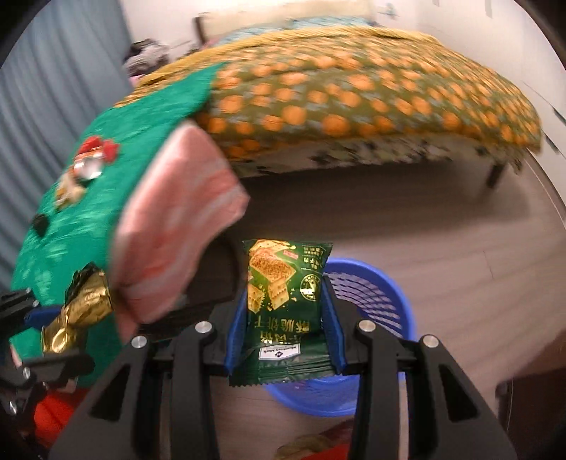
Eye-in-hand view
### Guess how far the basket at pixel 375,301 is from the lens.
Roughly 373 mm

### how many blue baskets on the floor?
There's one blue basket on the floor.

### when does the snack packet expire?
can't tell from the photo

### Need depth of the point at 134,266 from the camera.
Roughly 216 mm

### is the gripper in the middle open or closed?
It's closed on a snack packet.

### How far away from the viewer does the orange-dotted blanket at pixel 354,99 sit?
Roughly 378 mm

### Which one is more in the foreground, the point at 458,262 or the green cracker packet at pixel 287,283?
The green cracker packet at pixel 287,283

